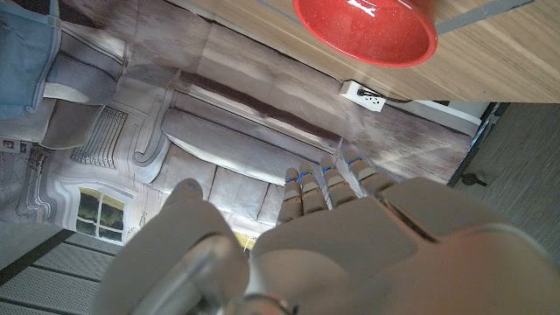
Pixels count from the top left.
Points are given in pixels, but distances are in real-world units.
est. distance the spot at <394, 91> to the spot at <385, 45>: 34 centimetres.
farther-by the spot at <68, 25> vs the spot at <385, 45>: 32 centimetres.
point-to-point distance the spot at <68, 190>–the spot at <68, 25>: 49 centimetres.
